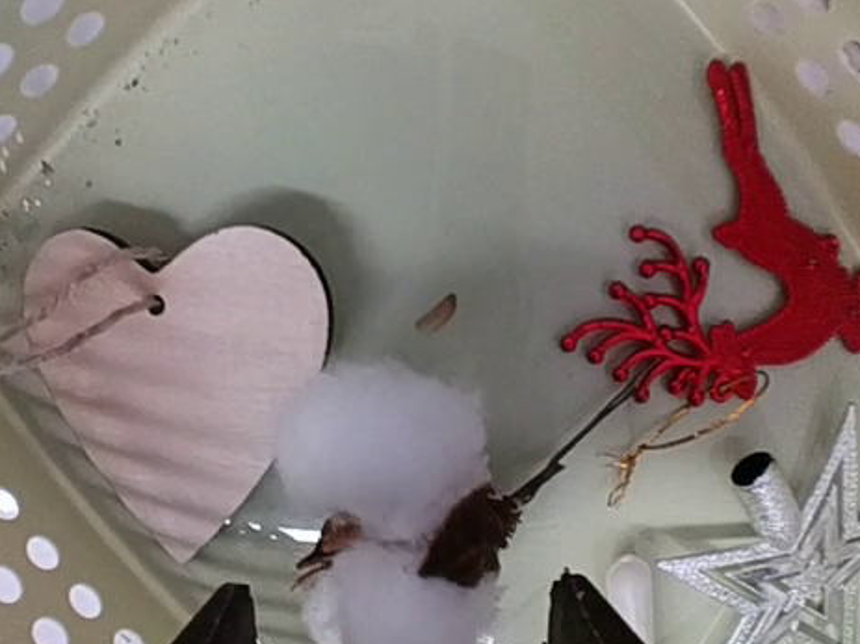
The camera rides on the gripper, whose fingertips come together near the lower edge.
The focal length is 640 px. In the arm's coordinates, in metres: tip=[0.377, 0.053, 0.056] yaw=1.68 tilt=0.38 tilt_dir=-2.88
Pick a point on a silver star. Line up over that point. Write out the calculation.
Silver star: at (794, 596)
Spot straight below the gripper: (406, 587)
Gap right in the image ≈ 0.100 m
Gap up in the image ≈ -0.032 m
Image right, in the arm's axes = (cos(yaw), sin(yaw)) = (cos(1.68), sin(1.68)) = (-0.109, 0.994)
Image up, in the arm's axes = (-sin(yaw), cos(yaw)) = (-0.994, -0.109)
Move = gap right × image right + gap up × image up = 0.100 × (-0.109, 0.994) + (-0.032) × (-0.994, -0.109) = (0.021, 0.103) m
New position = tip + move = (0.377, 0.053) + (0.021, 0.103) = (0.398, 0.156) m
Distance to move = √(0.021² + 0.103²) = 0.105 m
Already lined up (within 0.02 m)? 0.105 ≥ 0.02, so no
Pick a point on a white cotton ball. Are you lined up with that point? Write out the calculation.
White cotton ball: at (409, 628)
Spot straight below the gripper: (406, 587)
Gap right in the image ≈ 0.000 m
Gap up in the image ≈ -0.007 m
Image right, in the arm's axes = (cos(yaw), sin(yaw)) = (cos(1.68), sin(1.68)) = (-0.109, 0.994)
Image up, in the arm's axes = (-sin(yaw), cos(yaw)) = (-0.994, -0.109)
Move = gap right × image right + gap up × image up = 0.000 × (-0.109, 0.994) + (-0.007) × (-0.994, -0.109) = (0.007, 0.001) m
New position = tip + move = (0.377, 0.053) + (0.007, 0.001) = (0.384, 0.054) m
Distance to move = √(0.007² + 0.001²) = 0.007 m
Lined up (within 0.02 m)? 0.007 < 0.02, so yes
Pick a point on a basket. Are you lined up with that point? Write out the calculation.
Basket: at (418, 62)
Spot straight below the gripper: (406, 587)
Gap right in the image ≈ 0.002 m
Gap up in the image ≈ 0.096 m
Image right, in the arm's axes = (cos(yaw), sin(yaw)) = (cos(1.68), sin(1.68)) = (-0.109, 0.994)
Image up, in the arm's axes = (-sin(yaw), cos(yaw)) = (-0.994, -0.109)
Move = gap right × image right + gap up × image up = 0.002 × (-0.109, 0.994) + 0.096 × (-0.994, -0.109) = (-0.096, -0.008) m
New position = tip + move = (0.377, 0.053) + (-0.096, -0.008) = (0.281, 0.045) m
Distance to move = √((-0.096)² + (-0.008)²) = 0.096 m
Lined up (within 0.02 m)? 0.096 ≥ 0.02, so no
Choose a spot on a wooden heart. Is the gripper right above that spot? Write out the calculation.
Wooden heart: at (171, 398)
Spot straight below the gripper: (406, 587)
Gap right in the image ≈ -0.051 m
Gap up in the image ≈ 0.026 m
Image right, in the arm's axes = (cos(yaw), sin(yaw)) = (cos(1.68), sin(1.68)) = (-0.109, 0.994)
Image up, in the arm's axes = (-sin(yaw), cos(yaw)) = (-0.994, -0.109)
Move = gap right × image right + gap up × image up = -0.051 × (-0.109, 0.994) + 0.026 × (-0.994, -0.109) = (-0.020, -0.054) m
New position = tip + move = (0.377, 0.053) + (-0.020, -0.054) = (0.357, -0.001) m
Distance to move = √((-0.020)² + (-0.054)²) = 0.058 m
Lined up (within 0.02 m)? 0.058 ≥ 0.02, so no
